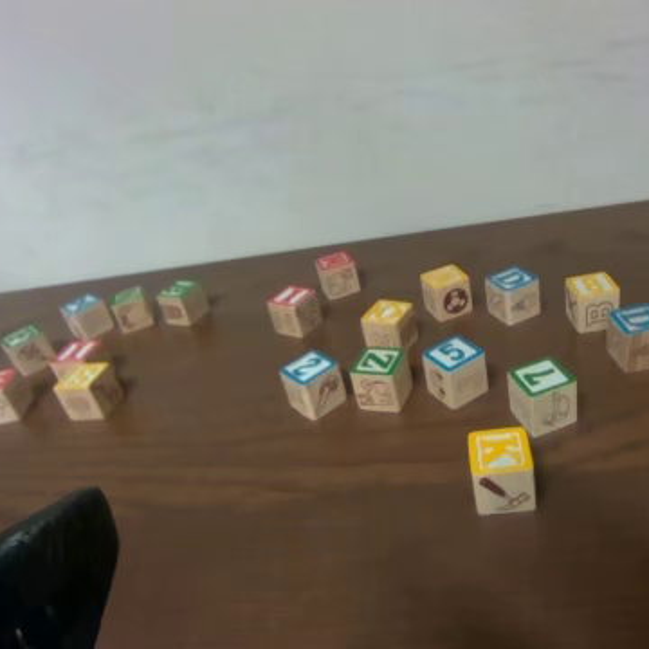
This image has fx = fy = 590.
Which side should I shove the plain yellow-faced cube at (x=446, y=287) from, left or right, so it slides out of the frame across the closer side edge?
left
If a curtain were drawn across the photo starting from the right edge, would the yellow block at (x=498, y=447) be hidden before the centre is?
yes
